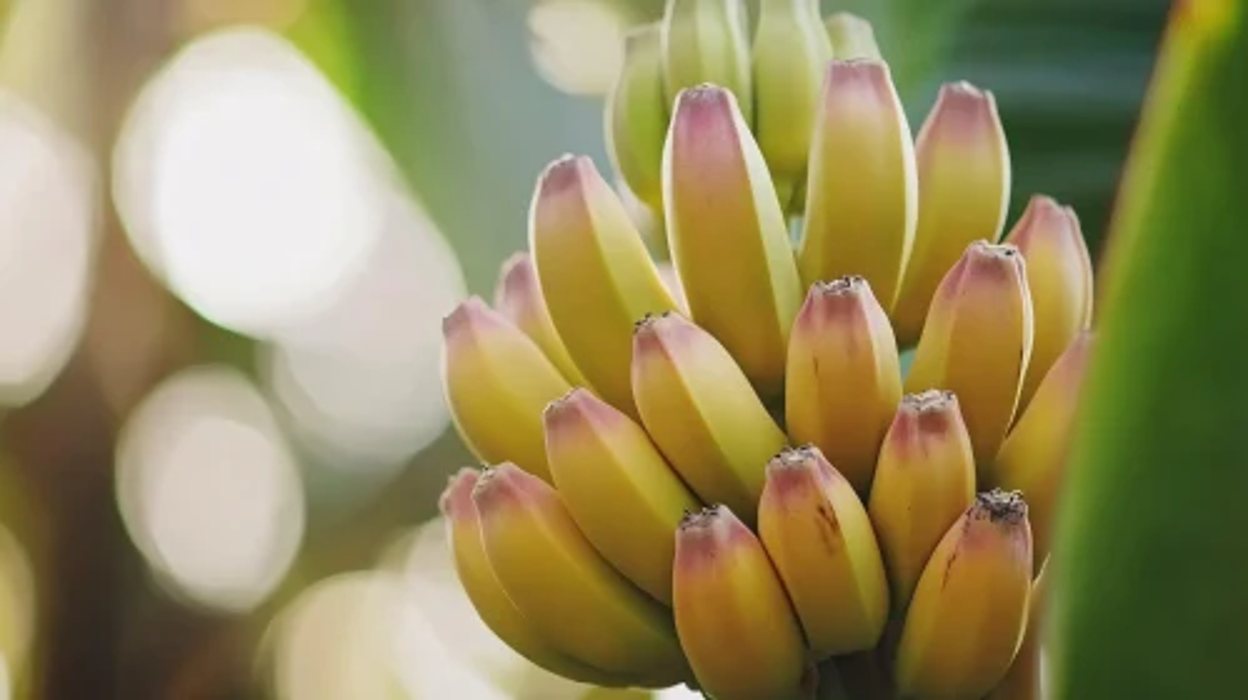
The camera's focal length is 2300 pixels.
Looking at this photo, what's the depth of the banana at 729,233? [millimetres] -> Estimated at 578 mm.
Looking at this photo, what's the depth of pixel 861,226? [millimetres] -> Estimated at 593 mm.
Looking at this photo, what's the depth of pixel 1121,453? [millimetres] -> Estimated at 391 mm.
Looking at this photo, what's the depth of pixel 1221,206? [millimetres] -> Estimated at 384 mm.
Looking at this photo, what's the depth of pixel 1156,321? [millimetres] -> Estimated at 389 mm.
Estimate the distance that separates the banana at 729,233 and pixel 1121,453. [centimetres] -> It's about 20.2 cm.
